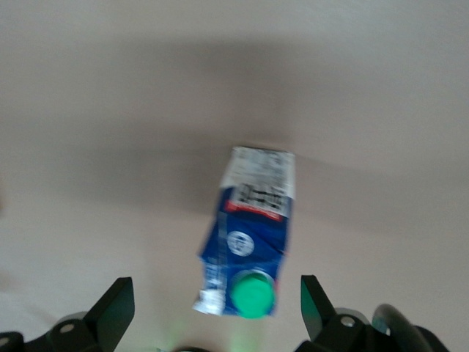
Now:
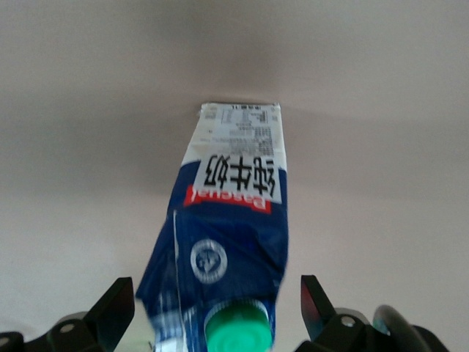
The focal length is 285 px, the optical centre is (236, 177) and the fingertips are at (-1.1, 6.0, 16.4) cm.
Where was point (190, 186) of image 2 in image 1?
[227, 200]
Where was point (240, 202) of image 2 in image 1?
[260, 212]
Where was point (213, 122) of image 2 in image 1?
[244, 161]
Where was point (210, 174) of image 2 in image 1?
[242, 195]
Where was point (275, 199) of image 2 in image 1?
[283, 214]
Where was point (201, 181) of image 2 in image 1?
[235, 198]
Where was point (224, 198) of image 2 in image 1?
[250, 209]
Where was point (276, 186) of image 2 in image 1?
[284, 207]
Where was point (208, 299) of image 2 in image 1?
[238, 265]
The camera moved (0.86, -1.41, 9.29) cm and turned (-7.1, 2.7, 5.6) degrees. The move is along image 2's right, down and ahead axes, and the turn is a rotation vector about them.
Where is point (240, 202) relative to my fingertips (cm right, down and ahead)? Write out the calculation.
In image 1: (260, 212)
Lens distortion: small
With the camera's turn undone = (260, 212) rotated by (7.1, -2.7, -5.6) degrees = (248, 175)
Shift in y = 175 - 202 = -27 px
Pixels from centre = 175 - 177 = -2 px
Depth = (focal length * move down - pixels from centre * move ahead) / shift = (285 * (-1.41) - (-2) * 9.29) / (-27) = (-401.85 - (-18.58)) / (-27) = -383.27 / (-27) = 14.2 cm
Right of the camera = (x - centre x) * depth / focal length = (240 - 236) * 14.2 / 285 = 0.2 cm
Down from the camera = (y - centre y) * depth / focal length = (202 - 177) * 14.2 / 285 = 1.2 cm
Offset = (right, down, depth) - fingertips = (0.2, 1.2, 14.2) - (-1.1, 6.0, 16.4) = (1.3, -4.8, -2.2) cm
Would closing now pinch that exact spot? no
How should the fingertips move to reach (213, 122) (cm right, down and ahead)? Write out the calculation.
In image 1: (244, 161)
Lens distortion: small
With the camera's turn undone = (244, 161) rotated by (7.1, -2.7, -5.6) degrees = (227, 125)
Shift in x = 227 - 213 = 14 px
Pixels from centre = 227 - 236 = -9 px
Depth = (focal length * move right - pixels from centre * move ahead) / shift = (285 * 0.86 - (-9) * 9.29) / 14 = (245.1 - (-83.61)) / 14 = 328.71 / 14 = 23.5 cm
Right of the camera = (x - centre x) * depth / focal length = (213 - 236) * 23.5 / 285 = -1.9 cm
Down from the camera = (y - centre y) * depth / focal length = (122 - 177) * 23.5 / 285 = -4.5 cm
Offset = (right, down, depth) - fingertips = (-1.9, -4.5, 23.5) - (-1.1, 6.0, 16.4) = (-0.8, -10.5, 7.1) cm
Would closing now pinch that exact spot? no
